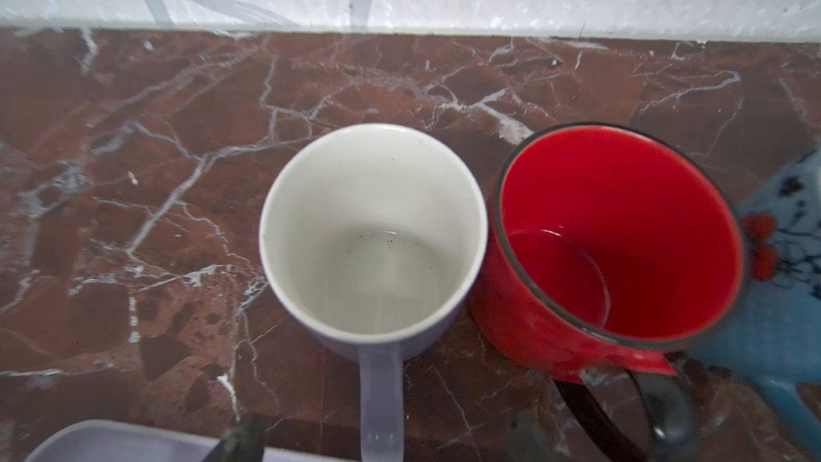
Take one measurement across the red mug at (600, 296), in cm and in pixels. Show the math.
Real span ≈ 11.5 cm
Endpoints: (569, 408), (646, 135)
Apparent span = √((646 − 569)² + (408 − 135)²) = 284 px
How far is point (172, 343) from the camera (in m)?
0.20
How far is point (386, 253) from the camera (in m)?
0.21
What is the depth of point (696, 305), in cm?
12.9
